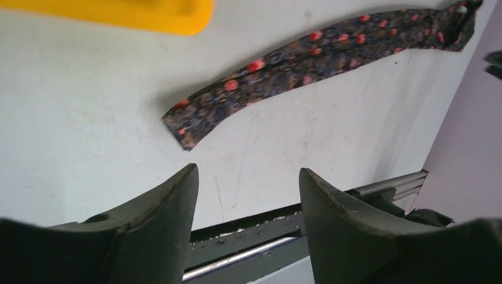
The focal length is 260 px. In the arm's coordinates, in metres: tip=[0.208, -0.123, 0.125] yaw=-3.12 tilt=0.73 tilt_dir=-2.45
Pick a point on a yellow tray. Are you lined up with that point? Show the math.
Yellow tray: at (180, 17)
Where the gripper would land, going straight down: (183, 121)
Gap right in the image ≈ -0.008 m
Gap up in the image ≈ 0.083 m
Image right, in the arm's axes = (cos(yaw), sin(yaw)) = (cos(-3.12), sin(-3.12)) = (-1.000, -0.022)
Image up, in the arm's axes = (-sin(yaw), cos(yaw)) = (0.022, -1.000)
Move = gap right * image right + gap up * image up = -0.008 * (-1.000, -0.022) + 0.083 * (0.022, -1.000) = (0.010, -0.083) m
New position = tip + move = (0.208, -0.123) + (0.010, -0.083) = (0.218, -0.206) m
Length of the move = sqrt(0.010^2 + (-0.083)^2) = 0.084 m
Lined up (within 0.02 m)? 0.084 >= 0.02, so no
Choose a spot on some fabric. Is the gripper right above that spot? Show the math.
Fabric: at (370, 36)
Where the gripper would land, going straight down: (183, 121)
Gap right in the image ≈ 0.288 m
Gap up in the image ≈ 0.059 m
Image right, in the arm's axes = (cos(yaw), sin(yaw)) = (cos(-3.12), sin(-3.12)) = (-1.000, -0.022)
Image up, in the arm's axes = (-sin(yaw), cos(yaw)) = (0.022, -1.000)
Move = gap right * image right + gap up * image up = 0.288 * (-1.000, -0.022) + 0.059 * (0.022, -1.000) = (-0.287, -0.065) m
New position = tip + move = (0.208, -0.123) + (-0.287, -0.065) = (-0.079, -0.188) m
Length of the move = sqrt((-0.287)^2 + (-0.065)^2) = 0.294 m
Lined up (within 0.02 m)? 0.294 >= 0.02, so no
